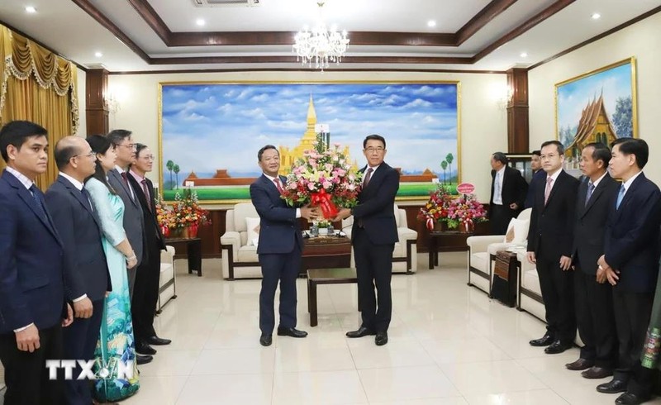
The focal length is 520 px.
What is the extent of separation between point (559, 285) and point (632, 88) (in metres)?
3.97

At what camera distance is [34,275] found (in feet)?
7.95

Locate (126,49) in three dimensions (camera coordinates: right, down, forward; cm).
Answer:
(-310, -233, 784)

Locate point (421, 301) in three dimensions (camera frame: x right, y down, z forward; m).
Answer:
(1.11, 1.20, 6.28)

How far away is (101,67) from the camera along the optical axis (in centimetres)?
891

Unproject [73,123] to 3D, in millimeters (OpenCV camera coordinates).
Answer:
(-4068, -1247, 8148)

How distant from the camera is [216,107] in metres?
9.66

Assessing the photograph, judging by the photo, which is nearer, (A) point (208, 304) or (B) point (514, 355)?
(B) point (514, 355)

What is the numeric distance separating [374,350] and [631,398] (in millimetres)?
1958

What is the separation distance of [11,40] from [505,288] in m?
6.58

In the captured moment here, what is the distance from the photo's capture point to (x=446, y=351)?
443 centimetres

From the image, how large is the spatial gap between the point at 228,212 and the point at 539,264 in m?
5.38

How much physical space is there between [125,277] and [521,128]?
8262mm

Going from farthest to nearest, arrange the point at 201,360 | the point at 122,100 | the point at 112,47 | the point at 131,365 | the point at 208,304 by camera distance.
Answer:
the point at 122,100 > the point at 112,47 > the point at 208,304 > the point at 201,360 > the point at 131,365

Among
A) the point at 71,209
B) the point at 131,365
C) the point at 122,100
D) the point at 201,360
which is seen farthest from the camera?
the point at 122,100

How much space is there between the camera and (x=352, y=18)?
7.73 m

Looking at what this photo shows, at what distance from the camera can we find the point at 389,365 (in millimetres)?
4102

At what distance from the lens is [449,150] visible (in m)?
9.99

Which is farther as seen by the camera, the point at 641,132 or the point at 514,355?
the point at 641,132

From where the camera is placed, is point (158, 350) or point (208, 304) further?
point (208, 304)

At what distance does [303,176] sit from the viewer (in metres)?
4.35

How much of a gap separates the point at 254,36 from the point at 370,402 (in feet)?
21.5

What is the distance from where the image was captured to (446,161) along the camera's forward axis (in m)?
9.97
